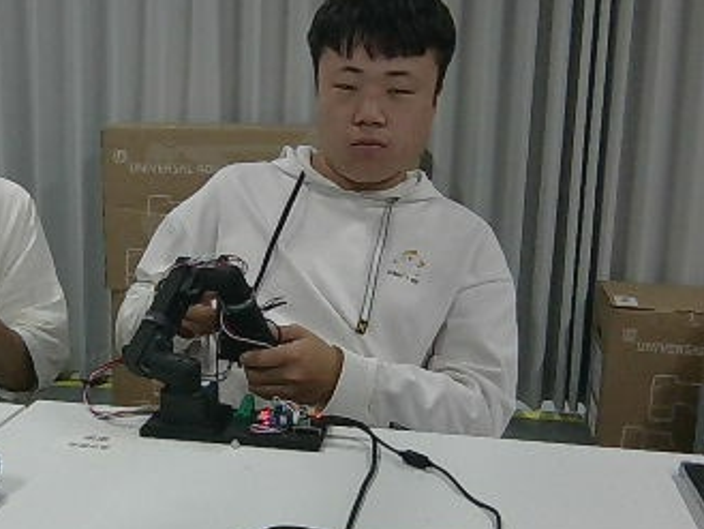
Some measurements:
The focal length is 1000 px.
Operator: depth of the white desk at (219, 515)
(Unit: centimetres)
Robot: 88.0 cm.
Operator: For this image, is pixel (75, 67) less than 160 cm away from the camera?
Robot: No.
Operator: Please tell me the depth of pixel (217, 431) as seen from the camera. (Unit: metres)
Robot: 1.062 m.
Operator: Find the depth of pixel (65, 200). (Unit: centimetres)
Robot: 342.1 cm.
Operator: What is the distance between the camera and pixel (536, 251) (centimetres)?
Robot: 330.2 cm.
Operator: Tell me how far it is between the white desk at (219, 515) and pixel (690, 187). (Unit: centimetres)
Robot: 265.4 cm.
